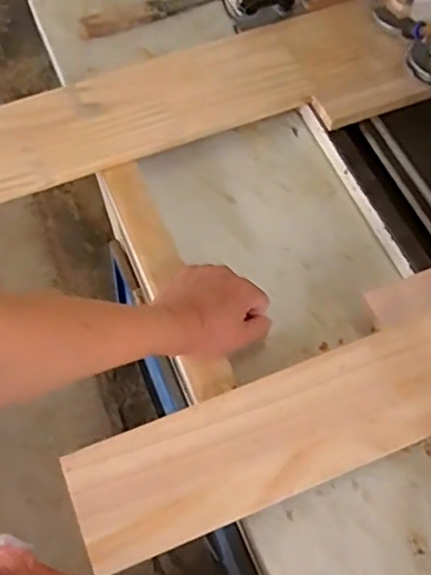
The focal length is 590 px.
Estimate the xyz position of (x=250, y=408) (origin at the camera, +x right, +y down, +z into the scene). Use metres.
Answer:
(0.030, 0.104, 0.504)

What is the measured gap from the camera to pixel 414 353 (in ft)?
1.71

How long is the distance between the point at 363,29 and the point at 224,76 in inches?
7.25

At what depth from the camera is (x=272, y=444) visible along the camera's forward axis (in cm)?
48.8

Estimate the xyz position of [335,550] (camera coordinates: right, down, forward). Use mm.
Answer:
(101, 222, 484)

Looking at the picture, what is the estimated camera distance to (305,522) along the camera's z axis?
1.627 feet

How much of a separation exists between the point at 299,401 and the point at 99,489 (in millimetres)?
182

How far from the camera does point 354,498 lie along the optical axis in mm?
503

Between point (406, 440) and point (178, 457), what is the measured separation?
193mm

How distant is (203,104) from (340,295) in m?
0.26

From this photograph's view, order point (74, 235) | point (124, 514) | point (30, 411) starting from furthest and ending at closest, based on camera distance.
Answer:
point (74, 235), point (30, 411), point (124, 514)

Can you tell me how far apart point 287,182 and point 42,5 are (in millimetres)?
436

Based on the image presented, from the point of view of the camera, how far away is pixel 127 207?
2.072ft

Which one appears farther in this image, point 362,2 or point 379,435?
point 362,2

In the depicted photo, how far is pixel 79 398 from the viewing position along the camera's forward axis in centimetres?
134.7

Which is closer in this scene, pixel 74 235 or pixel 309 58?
pixel 309 58

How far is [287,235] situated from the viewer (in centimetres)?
63.3

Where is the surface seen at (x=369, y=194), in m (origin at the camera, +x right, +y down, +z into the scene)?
(0.163, -0.097, 0.636)

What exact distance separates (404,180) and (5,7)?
70.62 inches

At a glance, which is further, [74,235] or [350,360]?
[74,235]

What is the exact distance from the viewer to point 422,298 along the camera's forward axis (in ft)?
1.79

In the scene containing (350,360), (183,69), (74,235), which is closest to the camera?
(350,360)

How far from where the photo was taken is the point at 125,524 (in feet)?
1.51
